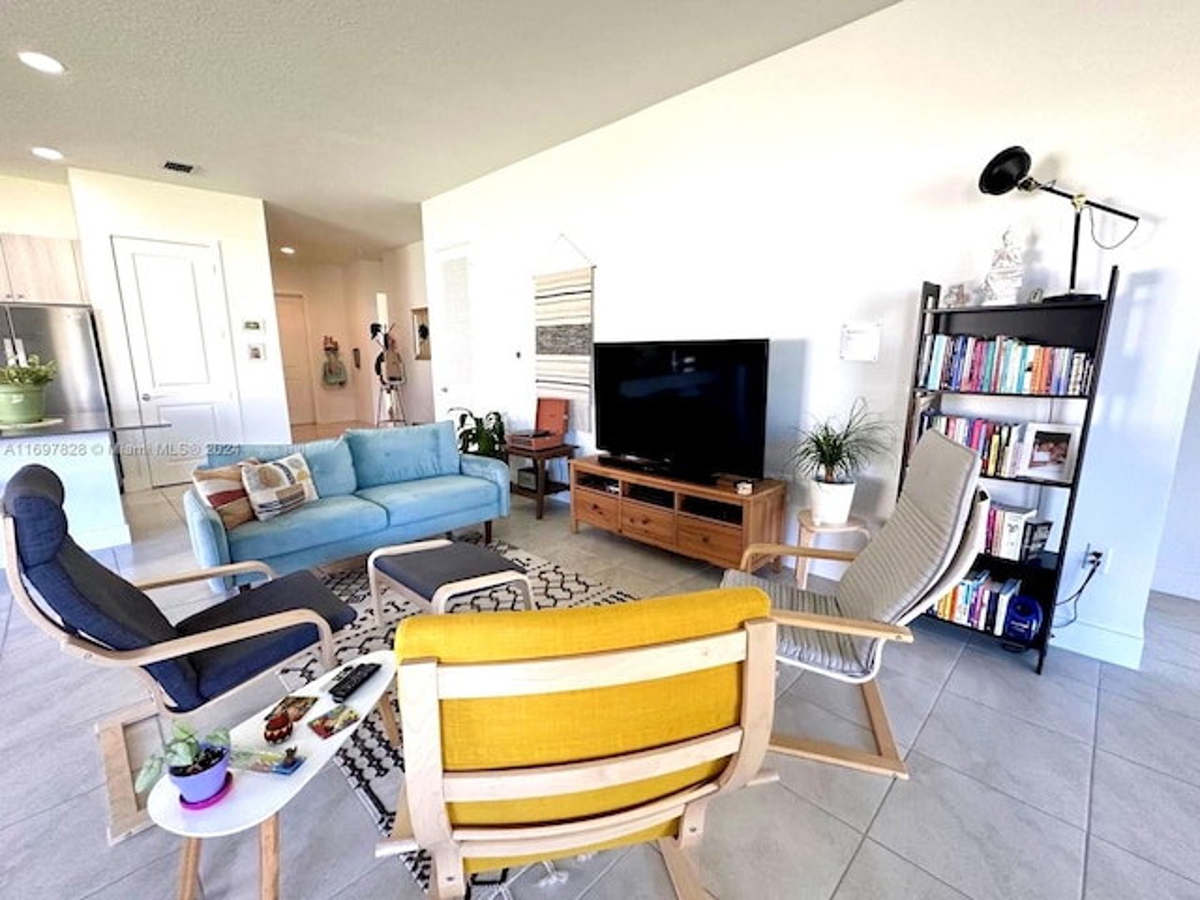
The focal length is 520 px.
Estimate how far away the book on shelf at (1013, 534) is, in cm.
219.7
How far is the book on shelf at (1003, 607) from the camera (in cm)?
222.3
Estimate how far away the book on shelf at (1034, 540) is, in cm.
218.4
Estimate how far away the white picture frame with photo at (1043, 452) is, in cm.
215.4
